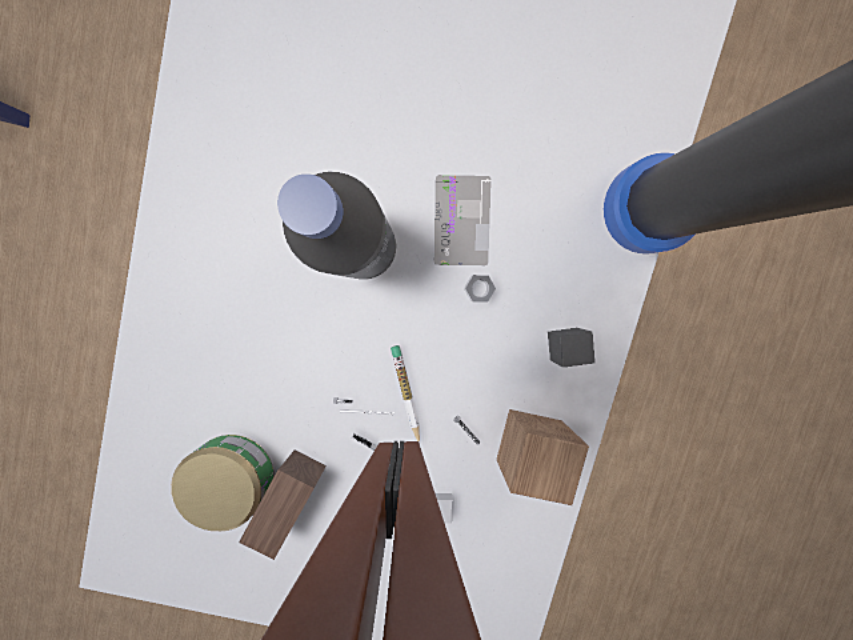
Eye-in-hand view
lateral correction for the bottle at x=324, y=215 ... 4.0 cm to the left
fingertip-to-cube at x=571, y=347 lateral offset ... 14.8 cm to the right
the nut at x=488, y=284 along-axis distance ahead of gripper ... 18.3 cm
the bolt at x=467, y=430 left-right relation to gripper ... right
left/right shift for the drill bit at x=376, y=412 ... 3.7 cm to the left
